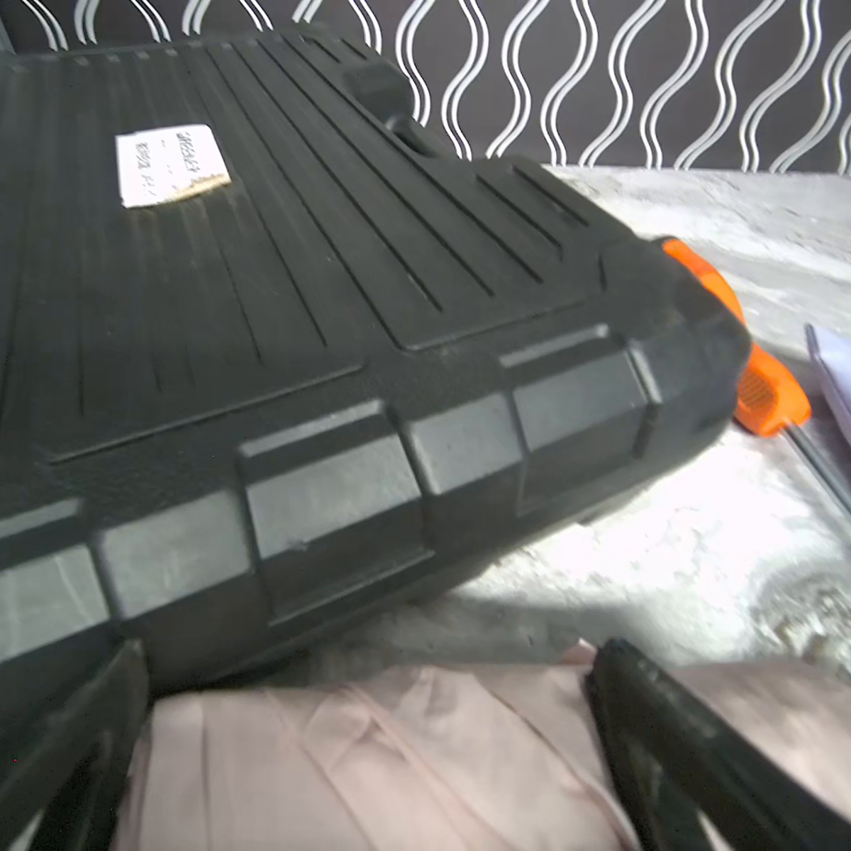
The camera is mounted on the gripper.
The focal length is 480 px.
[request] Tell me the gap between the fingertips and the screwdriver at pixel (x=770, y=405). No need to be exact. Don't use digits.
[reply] twenty centimetres
